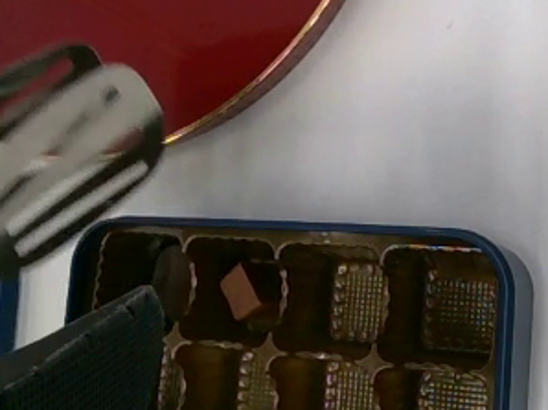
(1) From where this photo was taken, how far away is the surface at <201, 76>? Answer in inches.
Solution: The camera is 14.4 in from the surface at <201, 76>.
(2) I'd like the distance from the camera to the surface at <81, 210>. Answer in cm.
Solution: 20.9 cm from the camera.
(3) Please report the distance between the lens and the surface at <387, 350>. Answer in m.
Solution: Depth: 0.267 m.
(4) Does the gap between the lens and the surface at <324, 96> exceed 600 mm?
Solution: no
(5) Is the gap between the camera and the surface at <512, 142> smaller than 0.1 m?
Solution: no
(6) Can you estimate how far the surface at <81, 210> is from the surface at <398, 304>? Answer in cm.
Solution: About 12.9 cm.
